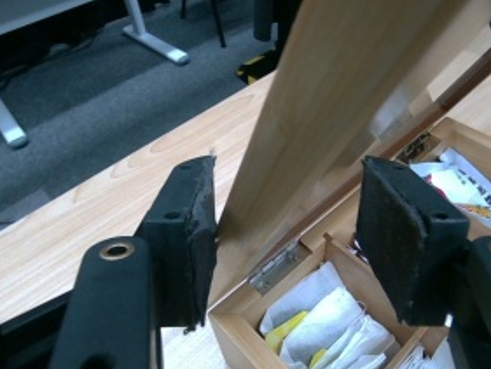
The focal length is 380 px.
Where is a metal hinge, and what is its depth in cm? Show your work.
Pixel: (276, 270)
Edges: (254, 288), (302, 247)
Size in pixels = √((302 − 254)² + (288 − 247)²) = 63 px
Real size ≈ 3.6 cm
Distance = focal length × real size / size in pixels = 380 × 3.6 / 63 = 21.7 cm
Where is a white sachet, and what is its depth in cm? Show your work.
Pixel: (334, 313)
Edges: (306, 318), (332, 343)
Size in pixels = √((332 − 306)² + (343 − 318)²) = 36 px
Real size ≈ 2.1 cm
Distance = focal length × real size / size in pixels = 380 × 2.1 / 36 = 22.2 cm
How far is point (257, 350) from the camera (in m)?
0.18
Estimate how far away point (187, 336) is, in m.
0.26
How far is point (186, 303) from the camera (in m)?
0.08
